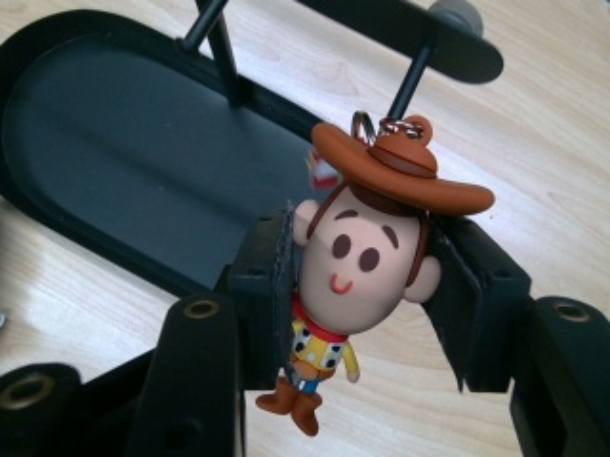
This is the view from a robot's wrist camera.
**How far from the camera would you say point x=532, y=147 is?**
32.5 centimetres

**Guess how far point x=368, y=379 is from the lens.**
30.6 centimetres

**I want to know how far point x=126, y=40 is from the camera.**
31.8 centimetres

